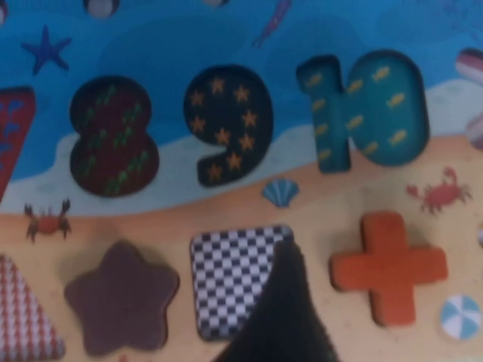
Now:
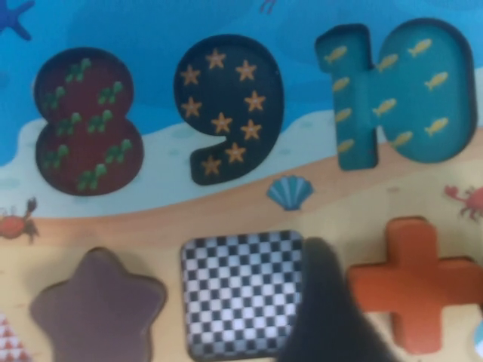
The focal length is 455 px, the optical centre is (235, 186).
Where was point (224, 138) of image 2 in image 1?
[224, 148]
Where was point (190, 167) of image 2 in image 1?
[197, 172]
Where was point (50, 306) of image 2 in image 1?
[80, 290]
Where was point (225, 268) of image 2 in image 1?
[227, 259]
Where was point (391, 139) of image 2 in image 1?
[360, 148]
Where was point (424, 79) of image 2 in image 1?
[385, 99]
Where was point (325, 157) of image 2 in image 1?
[308, 163]
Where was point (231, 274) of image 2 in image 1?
[232, 264]
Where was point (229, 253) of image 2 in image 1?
[231, 246]
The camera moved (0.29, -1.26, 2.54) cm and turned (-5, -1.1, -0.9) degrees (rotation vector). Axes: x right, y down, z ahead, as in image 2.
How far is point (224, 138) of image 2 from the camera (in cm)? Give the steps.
Match in image 1: (224, 148)
Lens distortion: small
Without the rotation = (224, 148) rotated by (5, 1.1, 0.9) degrees = (234, 108)
Shift in y = 108 - 138 = -30 px
Pixels from centre = 108 - 186 = -78 px
Depth = (focal length * move down - pixels from centre * move ahead) / shift = (455 * (-1.26) - (-78) * 2.54) / (-30) = (-573.3 - (-198.12)) / (-30) = -375.18 / (-30) = 12.5 cm
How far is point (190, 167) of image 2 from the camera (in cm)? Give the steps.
Match in image 1: (197, 172)
Lens distortion: small
Without the rotation = (197, 172) rotated by (5, 1.1, 0.9) degrees = (206, 132)
Shift in y = 132 - 167 = -35 px
Pixels from centre = 132 - 186 = -54 px
Depth = (focal length * move down - pixels from centre * move ahead) / shift = (455 * (-1.26) - (-54) * 2.54) / (-35) = (-573.3 - (-137.16)) / (-35) = -436.14 / (-35) = 12.5 cm
